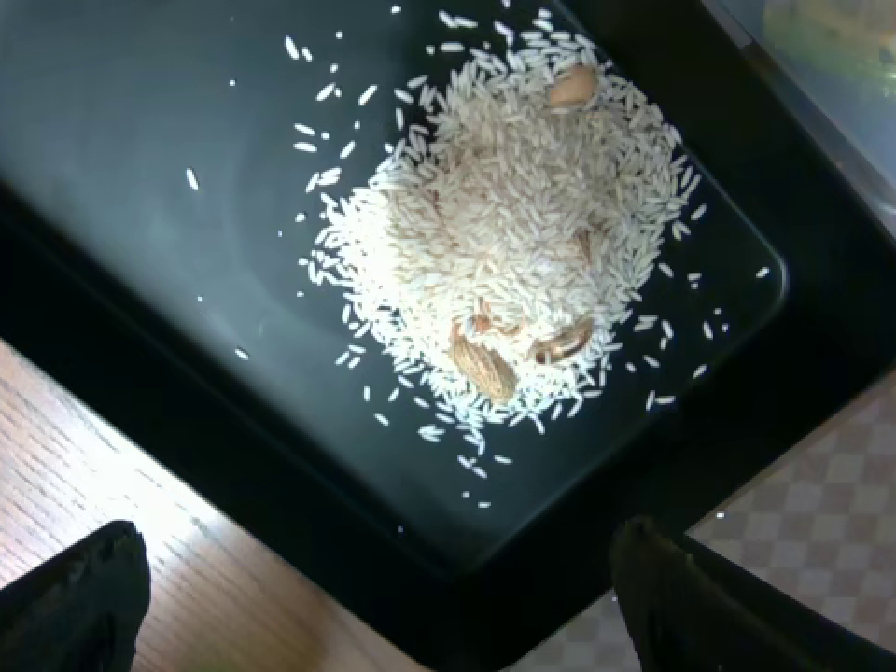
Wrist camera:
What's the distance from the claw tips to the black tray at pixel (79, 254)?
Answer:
approximately 15.5 cm
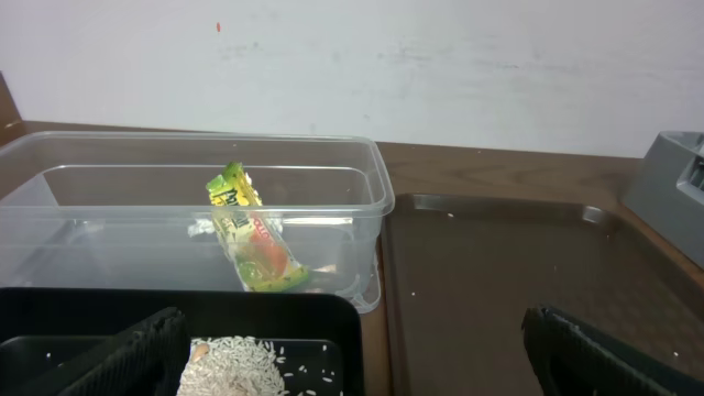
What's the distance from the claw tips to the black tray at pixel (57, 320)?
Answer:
approximately 27.6 cm
